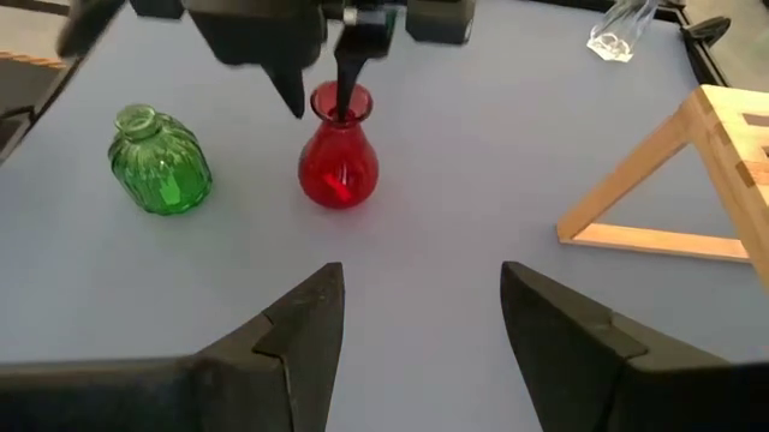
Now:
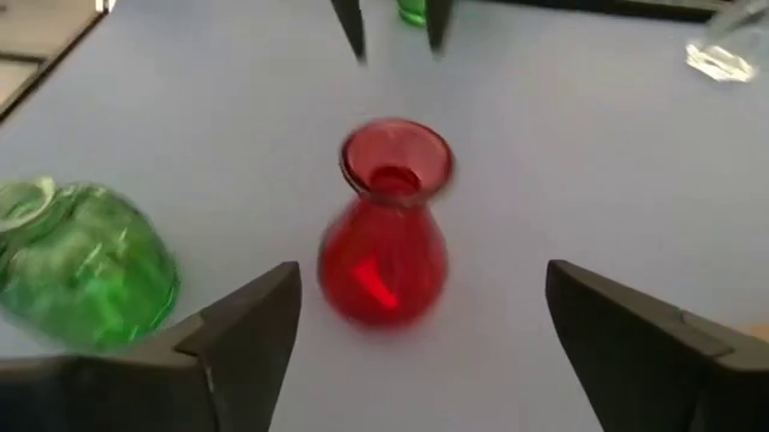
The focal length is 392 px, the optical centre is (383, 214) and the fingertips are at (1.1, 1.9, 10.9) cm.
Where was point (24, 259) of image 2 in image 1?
[136, 151]
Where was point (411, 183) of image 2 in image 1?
[350, 115]
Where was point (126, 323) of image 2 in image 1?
[183, 199]
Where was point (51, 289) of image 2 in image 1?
[148, 172]
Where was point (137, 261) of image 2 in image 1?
[192, 162]
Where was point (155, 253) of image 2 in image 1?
[201, 159]
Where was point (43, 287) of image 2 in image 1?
[144, 171]
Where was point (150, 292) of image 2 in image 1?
[197, 181]
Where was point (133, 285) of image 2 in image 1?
[188, 176]
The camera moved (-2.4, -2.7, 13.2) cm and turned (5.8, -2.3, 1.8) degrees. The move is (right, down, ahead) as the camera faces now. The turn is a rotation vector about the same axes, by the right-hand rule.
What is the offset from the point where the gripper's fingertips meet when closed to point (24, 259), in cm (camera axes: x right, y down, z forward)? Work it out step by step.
In image 1: (136, 151)
Lens distortion: small
With the camera's turn undone = (136, 151) rotated by (-5.8, 2.3, -1.8) degrees = (159, 199)
Shift in x = 159 − 24 = 135 px
Pixels from centre = 159 − 383 = -224 px
Depth = (focal length × move right − pixels from centre × move ahead) ÷ shift = (392 × (-2.4) − (-224) × 13.2) ÷ 135 = (-940.8 − (-2956.8)) ÷ 135 = 2016 ÷ 135 = 14.9 cm
Right of the camera ≈ -13.8 cm
Down from the camera ≈ 1.8 cm
From the fingertips = (right, down, depth) − fingertips = (-13.8, 1.8, 14.9) − (1.1, 1.9, 10.9) = (-14.9, -0.1, 4.0) cm
Between the fingers? no
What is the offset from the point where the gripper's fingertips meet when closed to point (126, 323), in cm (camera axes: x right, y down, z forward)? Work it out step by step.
In image 1: (183, 199)
Lens distortion: small
With the camera's turn undone = (183, 199) rotated by (-5.8, 2.3, -1.8) degrees = (202, 245)
Shift in y = 245 − 323 = -78 px
Pixels from centre = 245 − 214 = 31 px
Depth = (focal length × move down − pixels from centre × move ahead) ÷ shift = (392 × (-2.7) − 31 × 13.2) ÷ (-78) = (-1058.4 − 409.2) ÷ (-78) = -1467.6 ÷ (-78) = 18.8 cm
Right of the camera ≈ -12.5 cm
Down from the camera ≈ 5.3 cm
From the fingertips = (right, down, depth) − fingertips = (-12.5, 5.3, 18.8) − (1.1, 1.9, 10.9) = (-13.6, 3.4, 7.9) cm
Between the fingers? no
